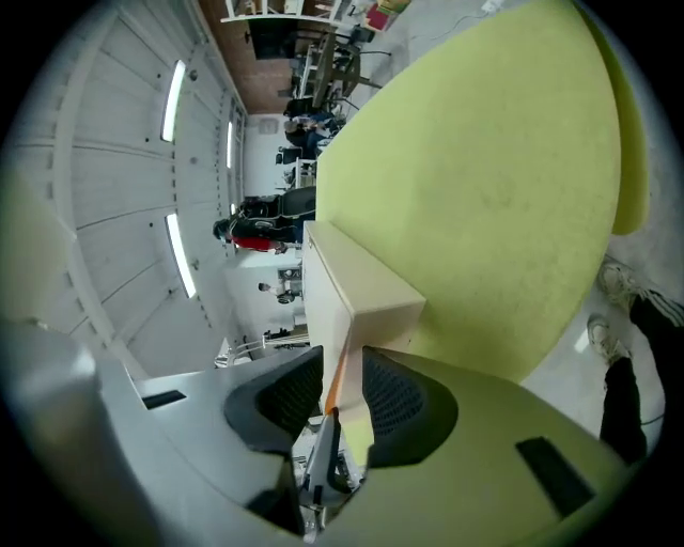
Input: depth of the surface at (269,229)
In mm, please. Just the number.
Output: 1264
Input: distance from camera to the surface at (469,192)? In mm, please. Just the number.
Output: 81
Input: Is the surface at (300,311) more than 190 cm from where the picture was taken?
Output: yes
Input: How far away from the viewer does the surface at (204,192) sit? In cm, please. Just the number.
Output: 277.0
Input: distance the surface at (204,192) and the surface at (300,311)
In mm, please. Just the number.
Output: 4002
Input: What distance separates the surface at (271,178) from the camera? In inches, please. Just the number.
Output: 188.2
